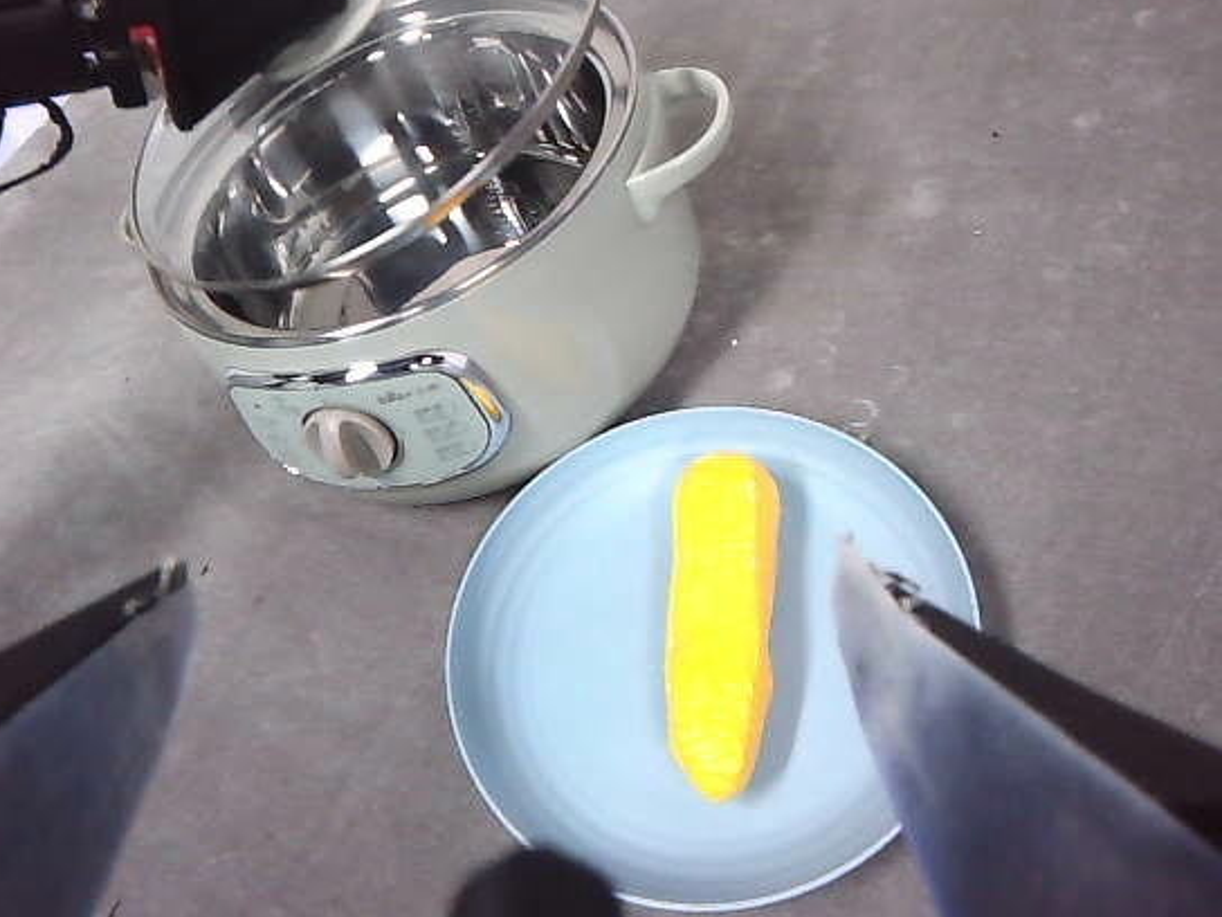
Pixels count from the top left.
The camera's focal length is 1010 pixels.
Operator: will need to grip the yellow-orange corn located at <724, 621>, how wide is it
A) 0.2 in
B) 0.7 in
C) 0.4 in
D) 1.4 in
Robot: D
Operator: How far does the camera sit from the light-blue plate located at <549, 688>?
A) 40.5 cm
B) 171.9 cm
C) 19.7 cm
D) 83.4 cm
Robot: A
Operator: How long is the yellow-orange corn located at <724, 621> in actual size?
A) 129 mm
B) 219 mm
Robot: A
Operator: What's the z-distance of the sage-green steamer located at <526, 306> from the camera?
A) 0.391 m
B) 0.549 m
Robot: A
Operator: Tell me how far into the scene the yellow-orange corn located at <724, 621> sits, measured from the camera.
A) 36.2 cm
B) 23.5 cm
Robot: A
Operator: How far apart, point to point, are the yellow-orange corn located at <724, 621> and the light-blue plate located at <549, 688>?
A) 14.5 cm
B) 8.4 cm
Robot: B
